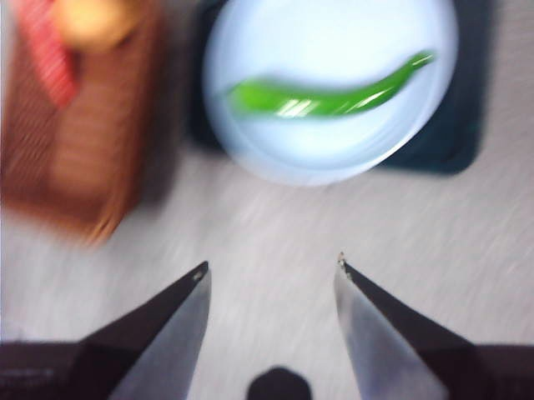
Along the approach axis only, how far from the fingertips to the plate at (321,43) (cm)?
24

What's the camera's distance to the rounded yellow-brown potato at (89,25) (cm)?
36

sideways move needed to align with the rounded yellow-brown potato at (89,25) (cm)? Count left as positive.
+18

Would lining up on the pepper at (254,96) mean heading right? (Y/N)
N

